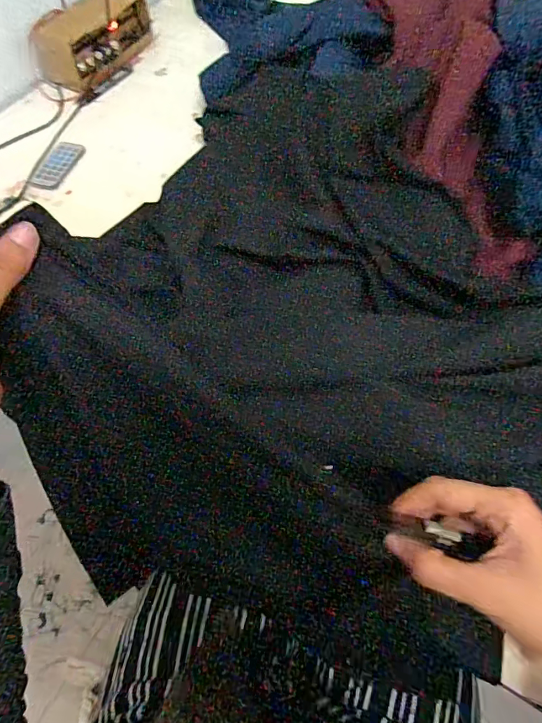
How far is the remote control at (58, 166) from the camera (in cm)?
59.4
